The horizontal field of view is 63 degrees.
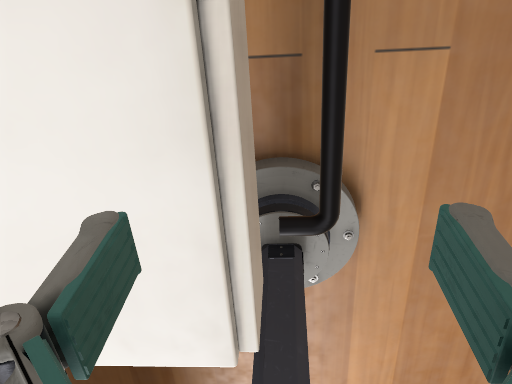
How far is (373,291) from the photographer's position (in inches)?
43.87

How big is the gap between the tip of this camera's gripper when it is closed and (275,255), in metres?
0.746

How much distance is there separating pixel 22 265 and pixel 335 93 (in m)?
0.214

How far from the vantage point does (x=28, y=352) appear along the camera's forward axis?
3.41 inches

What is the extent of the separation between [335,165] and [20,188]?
180 mm

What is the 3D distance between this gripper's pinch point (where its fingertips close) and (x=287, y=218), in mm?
148

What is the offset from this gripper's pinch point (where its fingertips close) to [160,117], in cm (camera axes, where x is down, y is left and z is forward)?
(-5.1, 5.4, 6.5)

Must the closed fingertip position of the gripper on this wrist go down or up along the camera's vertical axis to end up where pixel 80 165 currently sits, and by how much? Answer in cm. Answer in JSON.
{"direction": "up", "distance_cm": 2.9}

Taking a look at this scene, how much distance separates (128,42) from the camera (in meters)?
0.183

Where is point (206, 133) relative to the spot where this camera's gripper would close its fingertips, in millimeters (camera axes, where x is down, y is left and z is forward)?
(-44, 32, 69)

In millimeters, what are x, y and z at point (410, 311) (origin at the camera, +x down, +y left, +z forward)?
(329, -426, 1144)

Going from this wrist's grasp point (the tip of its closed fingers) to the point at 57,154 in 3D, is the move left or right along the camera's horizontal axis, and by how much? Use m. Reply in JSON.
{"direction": "left", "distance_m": 0.110}

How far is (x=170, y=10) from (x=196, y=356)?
22.4cm

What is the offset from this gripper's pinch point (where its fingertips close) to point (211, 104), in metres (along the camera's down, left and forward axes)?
(-0.058, 0.030, 0.070)

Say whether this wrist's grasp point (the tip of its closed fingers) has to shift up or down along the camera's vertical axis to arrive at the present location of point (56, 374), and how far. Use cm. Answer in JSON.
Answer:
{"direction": "down", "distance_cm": 2.1}

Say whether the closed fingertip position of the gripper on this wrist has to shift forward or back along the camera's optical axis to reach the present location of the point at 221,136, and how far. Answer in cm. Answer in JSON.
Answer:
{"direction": "forward", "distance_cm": 7.9}

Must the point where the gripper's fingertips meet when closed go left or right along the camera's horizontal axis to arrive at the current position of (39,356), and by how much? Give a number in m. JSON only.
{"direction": "left", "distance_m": 0.052}

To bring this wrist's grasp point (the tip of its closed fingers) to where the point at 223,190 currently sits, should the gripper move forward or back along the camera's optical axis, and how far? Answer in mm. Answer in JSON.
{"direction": "forward", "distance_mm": 95}

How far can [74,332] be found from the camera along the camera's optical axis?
100 mm

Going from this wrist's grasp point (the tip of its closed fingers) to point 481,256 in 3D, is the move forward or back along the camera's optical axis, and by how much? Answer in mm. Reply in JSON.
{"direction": "back", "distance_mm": 32}
